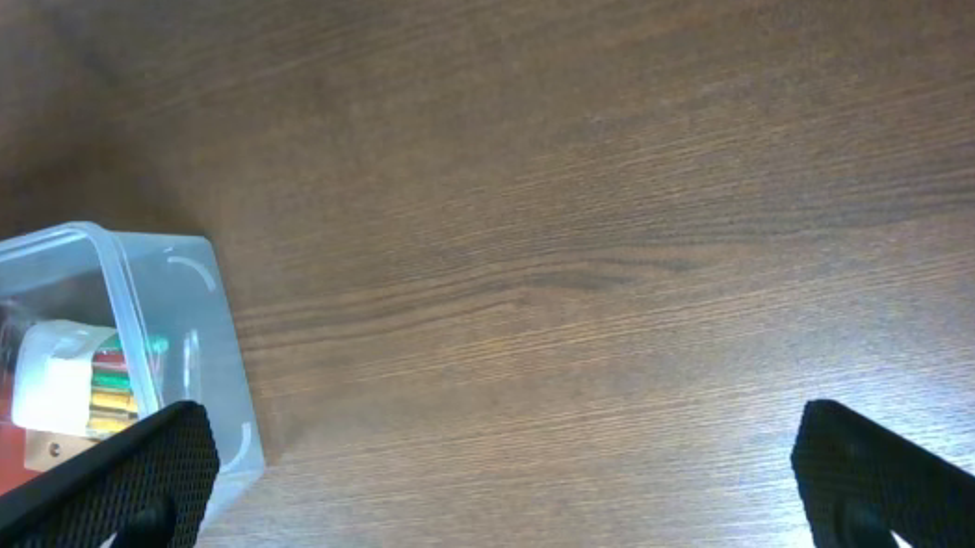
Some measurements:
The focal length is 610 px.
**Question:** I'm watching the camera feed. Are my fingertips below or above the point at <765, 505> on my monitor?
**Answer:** In the camera image, the fingertips are above the point at <765, 505>.

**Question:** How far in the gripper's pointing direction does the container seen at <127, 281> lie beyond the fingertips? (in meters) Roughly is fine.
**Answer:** Around 0.19 m to go.

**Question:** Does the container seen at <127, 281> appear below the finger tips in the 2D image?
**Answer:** No.

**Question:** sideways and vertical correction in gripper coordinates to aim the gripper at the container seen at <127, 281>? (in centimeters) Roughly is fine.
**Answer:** The gripper should go 19 cm left and 9 cm down.

